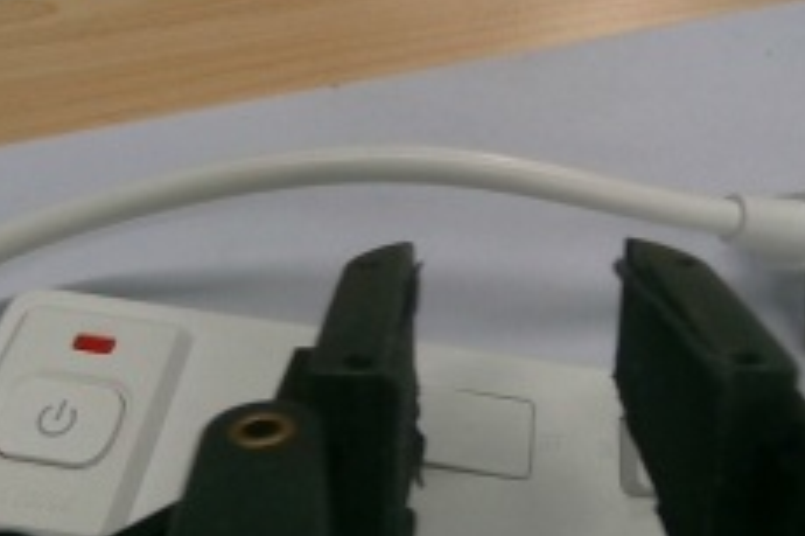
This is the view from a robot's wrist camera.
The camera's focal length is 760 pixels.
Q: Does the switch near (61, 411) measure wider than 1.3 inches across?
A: no
